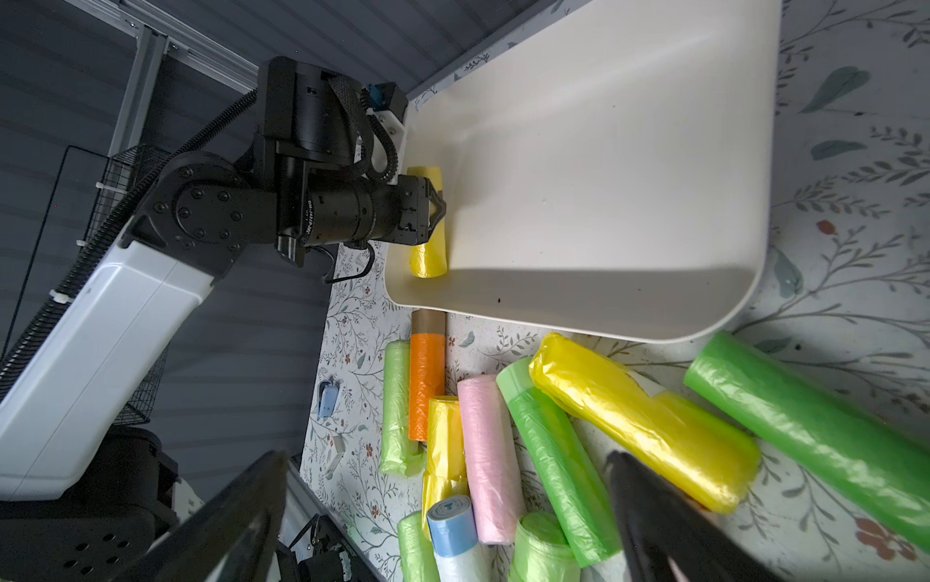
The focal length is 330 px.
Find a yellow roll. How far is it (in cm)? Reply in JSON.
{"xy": [699, 451], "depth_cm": 19.8}
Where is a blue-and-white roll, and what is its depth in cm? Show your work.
Pixel: (457, 548)
Edges: (433, 548), (477, 537)
Size in pixels = √((477 − 433)² + (548 − 537)²) = 45 px
Physical size ≈ 4.1 cm
Depth = focal length × physical size ÷ size in pixels = 330 × 4.1 ÷ 45 = 30.1 cm
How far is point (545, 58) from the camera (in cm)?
31.7
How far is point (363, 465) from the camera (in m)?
0.520
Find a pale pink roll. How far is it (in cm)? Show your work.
Pixel: (492, 467)
Edges: (465, 464), (516, 456)
Size in pixels = √((516 − 465)² + (464 − 456)²) = 52 px
Physical size ≈ 4.8 cm
Depth = focal length × physical size ÷ size in pixels = 330 × 4.8 ÷ 52 = 30.5 cm
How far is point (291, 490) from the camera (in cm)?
67.6
